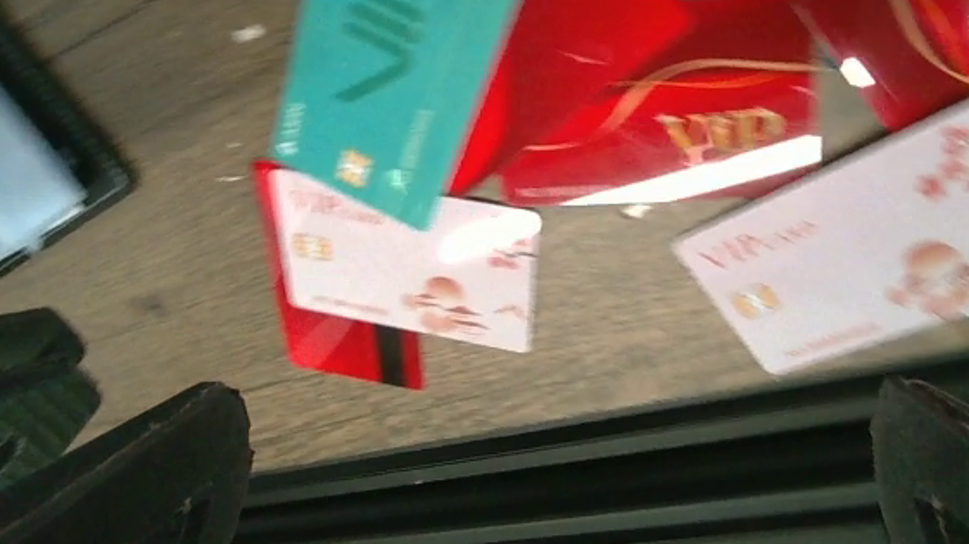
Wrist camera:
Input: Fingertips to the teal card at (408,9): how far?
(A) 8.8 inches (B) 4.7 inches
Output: B
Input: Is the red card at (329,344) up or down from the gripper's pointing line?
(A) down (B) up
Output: A
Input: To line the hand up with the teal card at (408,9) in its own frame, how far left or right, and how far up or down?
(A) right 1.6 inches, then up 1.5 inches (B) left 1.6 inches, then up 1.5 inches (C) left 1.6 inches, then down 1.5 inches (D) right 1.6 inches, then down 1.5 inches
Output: B
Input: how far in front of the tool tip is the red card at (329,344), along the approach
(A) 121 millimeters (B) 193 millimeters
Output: A
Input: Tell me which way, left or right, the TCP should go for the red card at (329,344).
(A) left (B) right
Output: A
